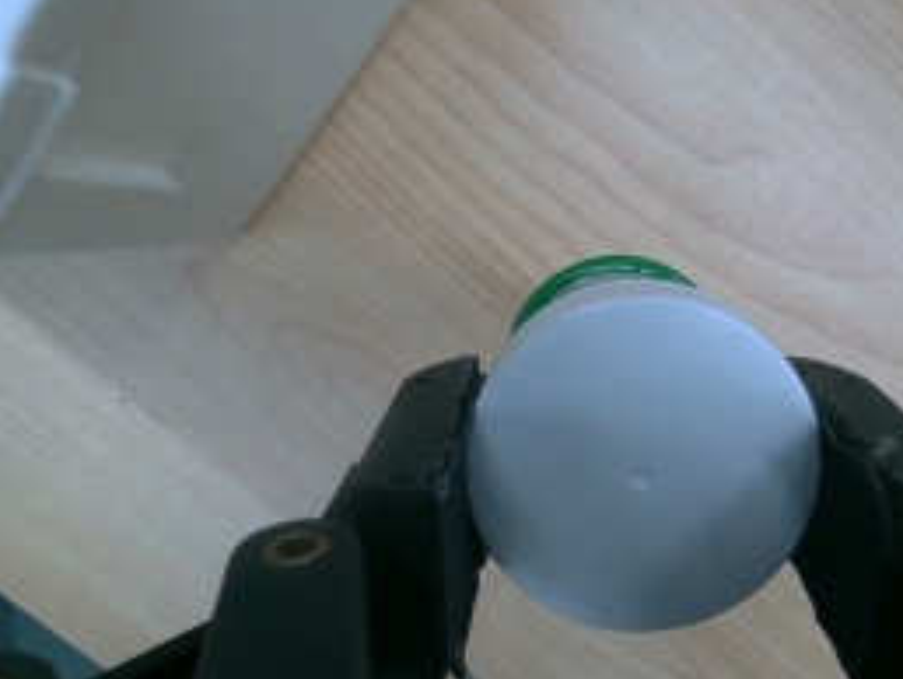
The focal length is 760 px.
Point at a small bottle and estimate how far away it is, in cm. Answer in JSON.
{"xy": [645, 421], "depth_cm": 8.5}
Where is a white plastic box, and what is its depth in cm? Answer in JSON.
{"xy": [22, 103], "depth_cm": 9.4}
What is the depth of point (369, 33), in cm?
19.5
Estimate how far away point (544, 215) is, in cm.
21.5
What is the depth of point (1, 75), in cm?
9.0
